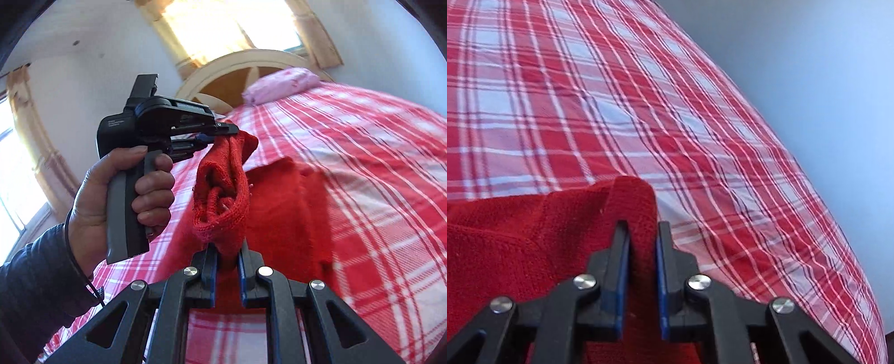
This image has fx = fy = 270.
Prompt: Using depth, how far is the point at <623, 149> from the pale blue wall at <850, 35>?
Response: ~147.8 cm.

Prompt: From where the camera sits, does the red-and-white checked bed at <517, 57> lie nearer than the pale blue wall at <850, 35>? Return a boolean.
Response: True

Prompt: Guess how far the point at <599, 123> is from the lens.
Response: ~34.6 cm.

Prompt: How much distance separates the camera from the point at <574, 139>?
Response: ~30.3 cm.

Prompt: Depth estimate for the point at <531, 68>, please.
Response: ~33.3 cm.

